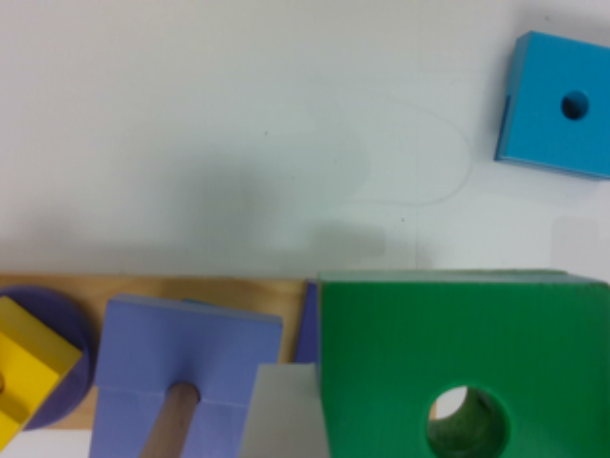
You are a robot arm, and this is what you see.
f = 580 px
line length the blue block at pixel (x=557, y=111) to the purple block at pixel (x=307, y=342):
0.189 m
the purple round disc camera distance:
0.306 m
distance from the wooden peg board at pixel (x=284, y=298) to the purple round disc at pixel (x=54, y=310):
0.121 m
